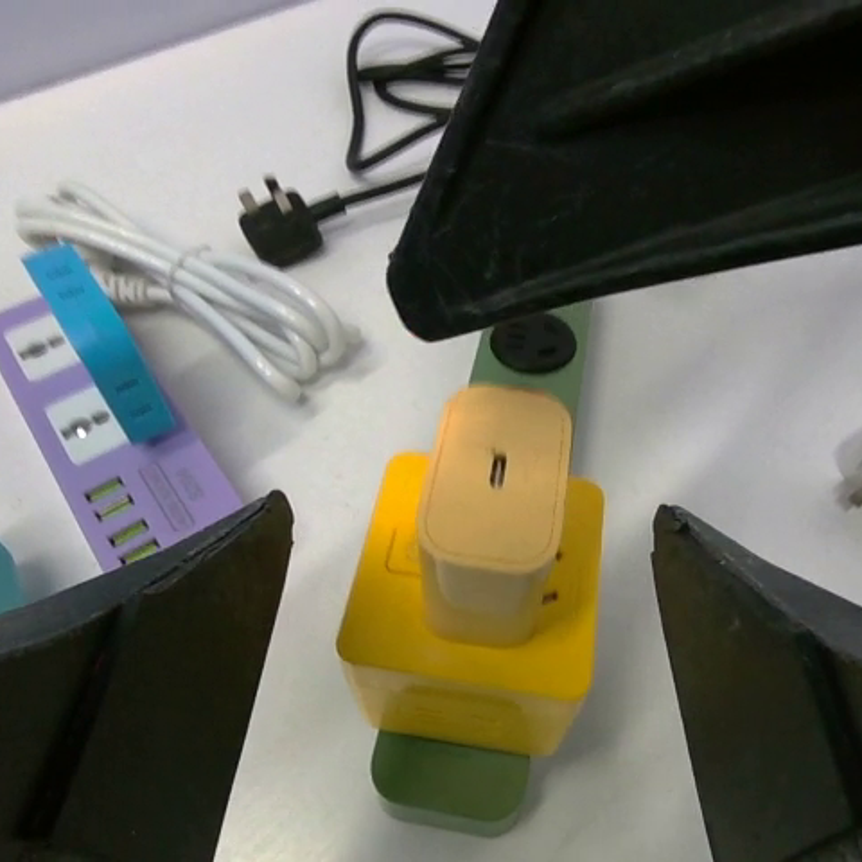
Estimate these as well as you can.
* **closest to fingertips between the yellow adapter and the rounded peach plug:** the rounded peach plug
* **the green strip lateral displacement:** 7 millimeters left
